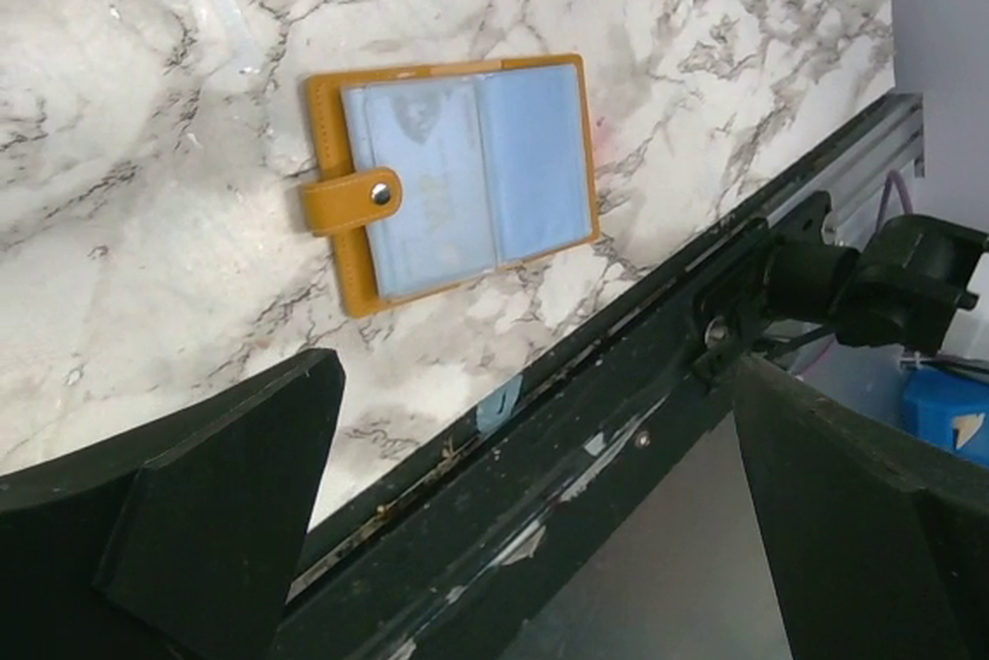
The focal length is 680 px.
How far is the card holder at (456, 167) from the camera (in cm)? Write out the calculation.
True size ≈ 10.0 cm
Edges: (436, 66), (457, 282)
Size in the image = √((457 − 436)² + (282 − 66)²) = 217 px
Distance from the camera = focal length × true size ÷ size in the image = 680 × 10.0 ÷ 217 = 31.3 cm
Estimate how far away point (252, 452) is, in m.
0.107
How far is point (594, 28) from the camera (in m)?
0.376
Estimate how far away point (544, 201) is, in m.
0.357
